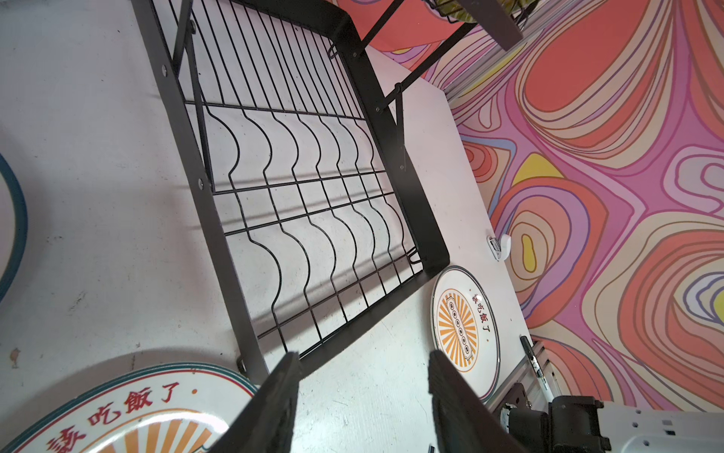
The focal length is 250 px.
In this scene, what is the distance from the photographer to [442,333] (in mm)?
402

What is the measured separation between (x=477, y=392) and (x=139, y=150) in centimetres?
54.1

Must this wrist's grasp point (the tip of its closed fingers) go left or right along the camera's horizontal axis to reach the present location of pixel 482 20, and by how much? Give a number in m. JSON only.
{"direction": "right", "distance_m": 0.095}

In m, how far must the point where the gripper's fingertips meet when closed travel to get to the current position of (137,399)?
0.18

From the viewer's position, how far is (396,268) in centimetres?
36.6

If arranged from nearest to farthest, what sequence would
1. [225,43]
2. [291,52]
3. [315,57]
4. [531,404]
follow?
[225,43] → [291,52] → [315,57] → [531,404]

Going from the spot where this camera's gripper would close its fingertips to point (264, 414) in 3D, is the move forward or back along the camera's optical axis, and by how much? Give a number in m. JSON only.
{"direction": "back", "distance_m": 0.029}

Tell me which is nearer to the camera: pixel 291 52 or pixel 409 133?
pixel 291 52

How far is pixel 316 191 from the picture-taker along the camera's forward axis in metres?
0.31

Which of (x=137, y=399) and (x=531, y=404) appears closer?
(x=137, y=399)

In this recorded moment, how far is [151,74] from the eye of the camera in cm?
24.9

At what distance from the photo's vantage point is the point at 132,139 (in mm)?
222

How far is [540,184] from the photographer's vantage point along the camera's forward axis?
66.4 cm

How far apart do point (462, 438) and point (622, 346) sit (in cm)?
75.5

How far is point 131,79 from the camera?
23.6 centimetres

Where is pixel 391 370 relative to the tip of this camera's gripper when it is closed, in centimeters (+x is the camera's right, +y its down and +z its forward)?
(3.5, 12.6, 23.0)

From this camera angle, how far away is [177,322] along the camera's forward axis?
204 millimetres

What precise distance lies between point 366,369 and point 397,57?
0.68 metres

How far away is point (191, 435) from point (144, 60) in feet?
1.03

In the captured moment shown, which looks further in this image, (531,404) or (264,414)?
(531,404)

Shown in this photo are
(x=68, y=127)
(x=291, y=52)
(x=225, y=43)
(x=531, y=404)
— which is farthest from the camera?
(x=531, y=404)

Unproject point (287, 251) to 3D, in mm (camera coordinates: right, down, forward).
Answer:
(-82, 28, 268)

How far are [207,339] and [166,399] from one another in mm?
43

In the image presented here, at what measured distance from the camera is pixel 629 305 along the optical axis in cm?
54.4

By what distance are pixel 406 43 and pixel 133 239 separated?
678mm

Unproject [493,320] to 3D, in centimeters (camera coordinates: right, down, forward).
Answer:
(25.4, 18.1, 50.3)

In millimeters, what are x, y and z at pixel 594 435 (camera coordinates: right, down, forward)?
(300, 261, 331)
